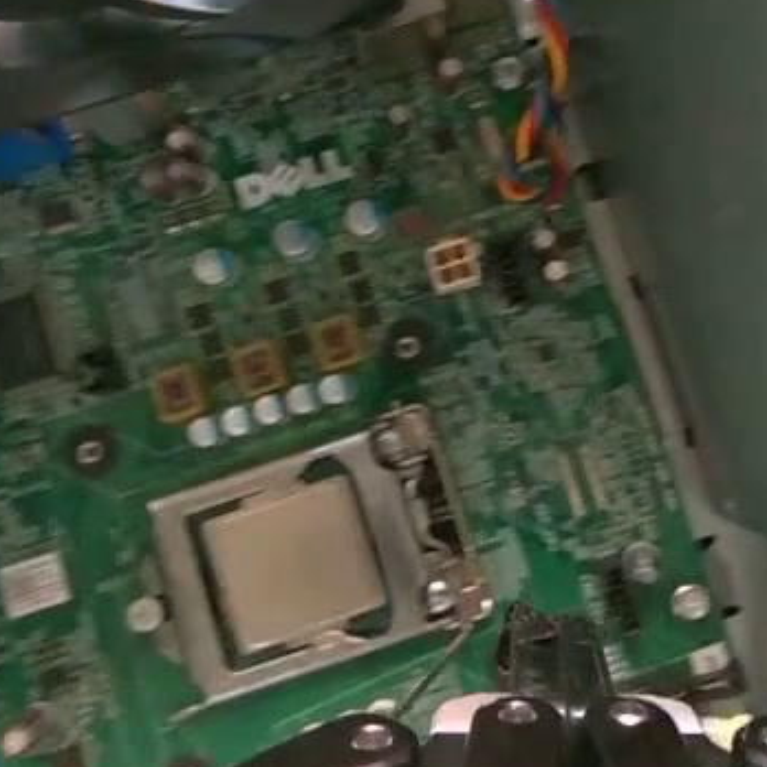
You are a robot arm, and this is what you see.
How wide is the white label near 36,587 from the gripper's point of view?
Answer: 1.4 cm.
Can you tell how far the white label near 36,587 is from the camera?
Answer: 19.3 cm.
